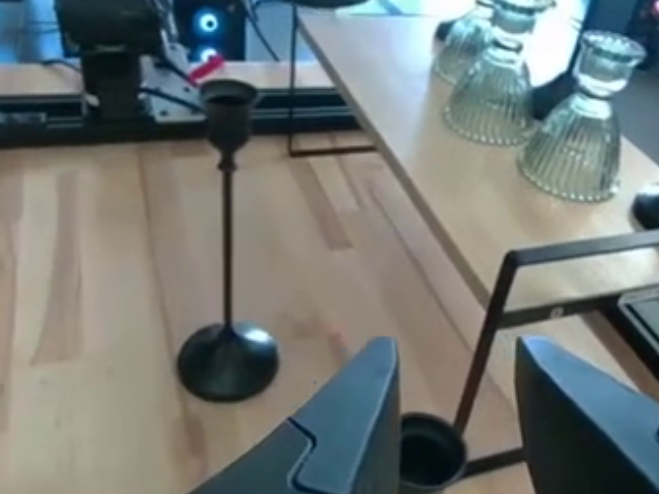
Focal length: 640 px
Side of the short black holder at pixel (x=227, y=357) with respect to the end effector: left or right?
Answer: left
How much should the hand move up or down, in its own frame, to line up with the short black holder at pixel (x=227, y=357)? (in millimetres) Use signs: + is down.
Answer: 157
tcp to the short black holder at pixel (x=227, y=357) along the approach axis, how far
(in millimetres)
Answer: 287
